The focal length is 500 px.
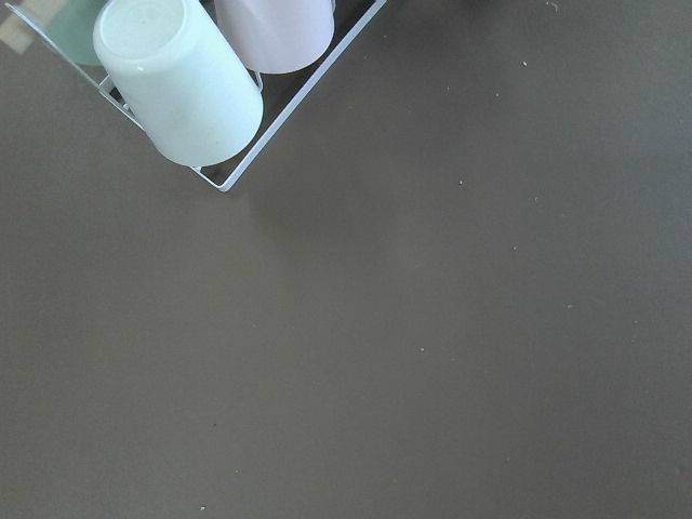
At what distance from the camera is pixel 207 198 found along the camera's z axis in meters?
0.40

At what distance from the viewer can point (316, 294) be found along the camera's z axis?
39.3cm

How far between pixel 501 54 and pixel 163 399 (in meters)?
0.38

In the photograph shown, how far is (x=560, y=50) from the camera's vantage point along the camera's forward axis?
1.331ft

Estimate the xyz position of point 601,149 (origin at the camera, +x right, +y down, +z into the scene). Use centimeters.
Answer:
(20.2, -8.9, 39.7)

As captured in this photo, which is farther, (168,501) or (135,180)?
(135,180)

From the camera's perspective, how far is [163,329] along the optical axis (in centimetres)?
39.4

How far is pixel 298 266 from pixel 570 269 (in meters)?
0.21

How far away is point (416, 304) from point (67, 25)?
28.4 cm

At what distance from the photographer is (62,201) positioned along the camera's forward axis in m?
0.41

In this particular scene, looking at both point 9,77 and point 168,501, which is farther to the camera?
point 9,77

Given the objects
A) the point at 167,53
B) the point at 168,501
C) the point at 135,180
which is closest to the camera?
the point at 167,53

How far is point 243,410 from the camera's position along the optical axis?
38.6 centimetres

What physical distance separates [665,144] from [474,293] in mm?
193

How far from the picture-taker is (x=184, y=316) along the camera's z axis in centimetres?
39.4

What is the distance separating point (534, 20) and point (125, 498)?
1.630ft

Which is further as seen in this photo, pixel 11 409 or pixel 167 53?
pixel 11 409

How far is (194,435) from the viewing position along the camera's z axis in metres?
0.39

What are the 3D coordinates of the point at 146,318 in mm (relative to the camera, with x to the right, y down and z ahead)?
(-157, 44, 395)

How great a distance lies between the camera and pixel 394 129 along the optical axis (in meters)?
0.40

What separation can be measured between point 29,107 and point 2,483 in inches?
11.86

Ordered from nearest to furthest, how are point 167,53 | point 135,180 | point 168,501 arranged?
point 167,53 → point 168,501 → point 135,180

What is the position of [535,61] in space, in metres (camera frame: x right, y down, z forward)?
(0.153, -0.163, 0.405)
